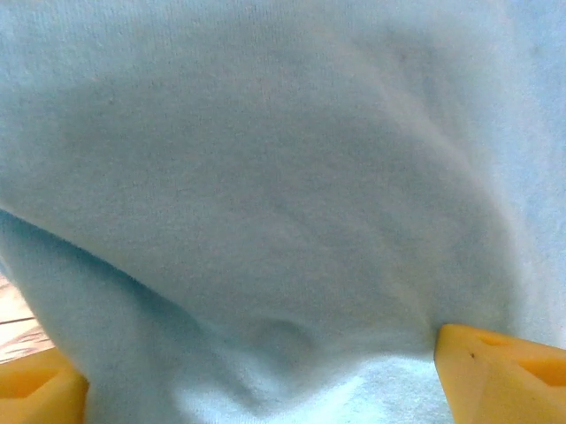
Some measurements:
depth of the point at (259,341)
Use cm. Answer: Roughly 9.4 cm.
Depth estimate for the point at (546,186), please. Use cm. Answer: The point at (546,186) sits about 10.2 cm away.
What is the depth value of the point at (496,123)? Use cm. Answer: Looks like 9.5 cm.
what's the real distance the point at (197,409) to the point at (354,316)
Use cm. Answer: About 4.9 cm.
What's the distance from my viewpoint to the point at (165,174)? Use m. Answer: That's 0.080 m.
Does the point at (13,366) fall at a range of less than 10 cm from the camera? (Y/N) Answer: Y
